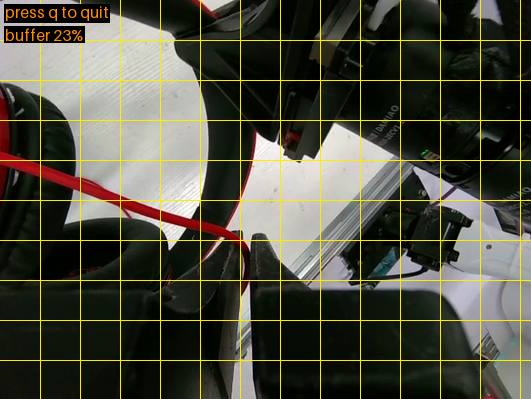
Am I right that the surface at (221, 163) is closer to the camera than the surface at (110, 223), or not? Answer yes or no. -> no
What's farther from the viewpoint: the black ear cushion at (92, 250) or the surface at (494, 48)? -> black ear cushion at (92, 250)
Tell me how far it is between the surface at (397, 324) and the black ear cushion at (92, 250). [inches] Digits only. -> 7.2
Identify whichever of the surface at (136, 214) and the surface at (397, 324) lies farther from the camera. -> surface at (136, 214)
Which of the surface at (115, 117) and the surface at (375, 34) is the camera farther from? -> surface at (115, 117)
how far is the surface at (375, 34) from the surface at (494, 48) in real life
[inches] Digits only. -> 1.8
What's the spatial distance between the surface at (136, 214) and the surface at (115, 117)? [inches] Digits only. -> 4.4
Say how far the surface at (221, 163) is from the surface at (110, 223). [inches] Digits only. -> 3.0
